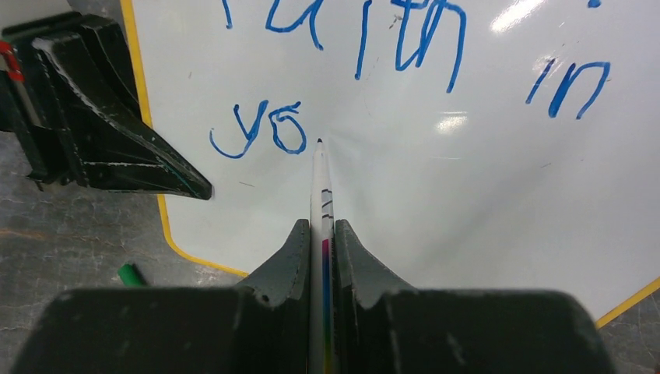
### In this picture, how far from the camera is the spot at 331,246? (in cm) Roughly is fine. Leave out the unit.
13

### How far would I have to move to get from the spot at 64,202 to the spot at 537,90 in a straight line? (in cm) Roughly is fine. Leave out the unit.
39

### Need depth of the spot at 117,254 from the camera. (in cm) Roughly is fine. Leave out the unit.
32

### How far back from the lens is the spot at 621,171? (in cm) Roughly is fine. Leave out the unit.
17

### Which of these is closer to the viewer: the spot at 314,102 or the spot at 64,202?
spot at 314,102

